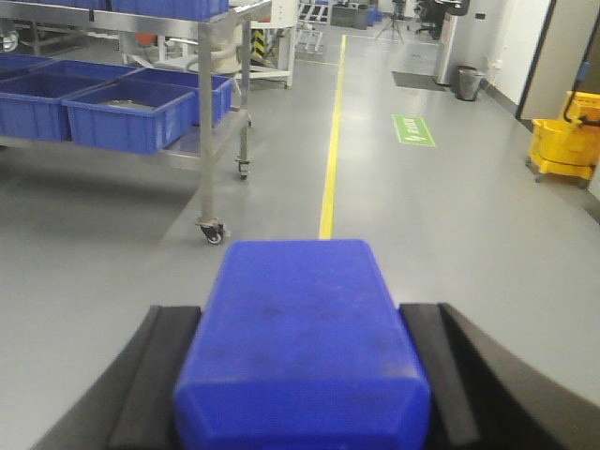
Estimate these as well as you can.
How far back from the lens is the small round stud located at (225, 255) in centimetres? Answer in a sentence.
I'd need a view that shows the small round stud, and this one doesn't.
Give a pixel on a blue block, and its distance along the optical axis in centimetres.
(300, 347), 8.6 cm
